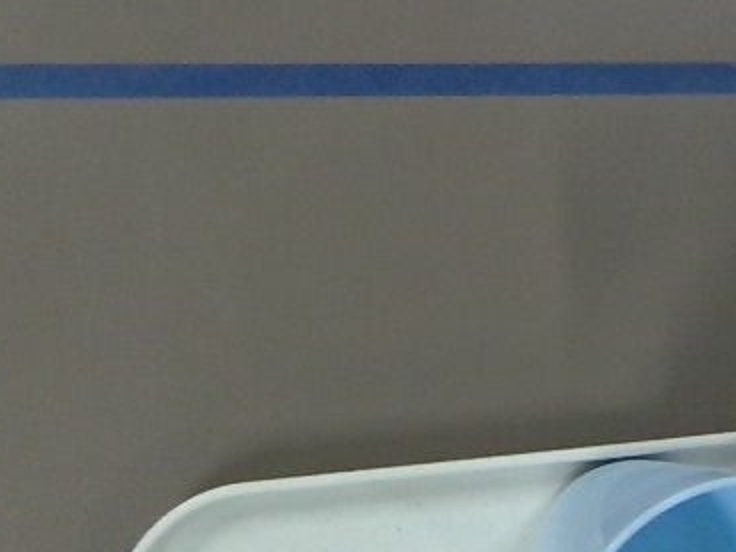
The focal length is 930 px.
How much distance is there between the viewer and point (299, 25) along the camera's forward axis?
267mm

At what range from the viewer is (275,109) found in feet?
0.873

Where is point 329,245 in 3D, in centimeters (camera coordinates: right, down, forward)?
(-1.1, -0.9, 26.5)

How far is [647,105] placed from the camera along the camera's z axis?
268 millimetres

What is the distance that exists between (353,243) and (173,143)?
58 mm

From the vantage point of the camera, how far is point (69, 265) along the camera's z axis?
263mm

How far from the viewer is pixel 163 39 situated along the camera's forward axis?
26.7 centimetres

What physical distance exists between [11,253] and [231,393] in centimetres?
7.1

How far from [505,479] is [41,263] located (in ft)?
0.459

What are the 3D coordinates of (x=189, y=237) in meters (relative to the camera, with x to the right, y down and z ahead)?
(-0.049, -0.011, 0.264)

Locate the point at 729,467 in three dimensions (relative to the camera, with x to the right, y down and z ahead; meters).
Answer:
(0.102, 0.054, 0.260)

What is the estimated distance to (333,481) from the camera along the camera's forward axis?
0.820ft

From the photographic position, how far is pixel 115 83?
0.872ft

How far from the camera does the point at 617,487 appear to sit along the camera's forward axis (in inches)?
9.05

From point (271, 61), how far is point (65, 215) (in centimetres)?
7.1

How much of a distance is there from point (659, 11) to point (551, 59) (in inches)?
1.45

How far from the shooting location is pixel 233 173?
0.870ft

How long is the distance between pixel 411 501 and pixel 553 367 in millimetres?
54
